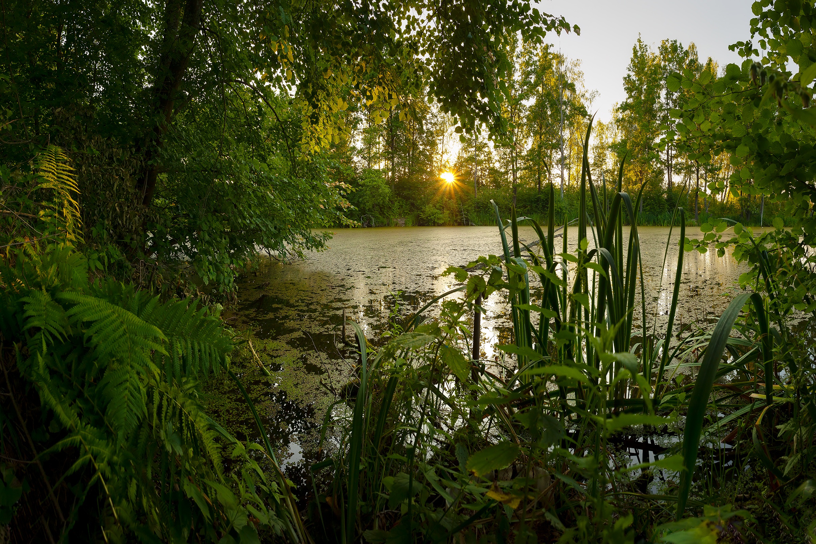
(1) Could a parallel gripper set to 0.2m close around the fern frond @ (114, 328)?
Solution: Yes.
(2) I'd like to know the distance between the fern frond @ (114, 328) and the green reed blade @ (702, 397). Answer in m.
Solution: 1.6m.
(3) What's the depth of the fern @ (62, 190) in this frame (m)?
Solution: 1.9m.
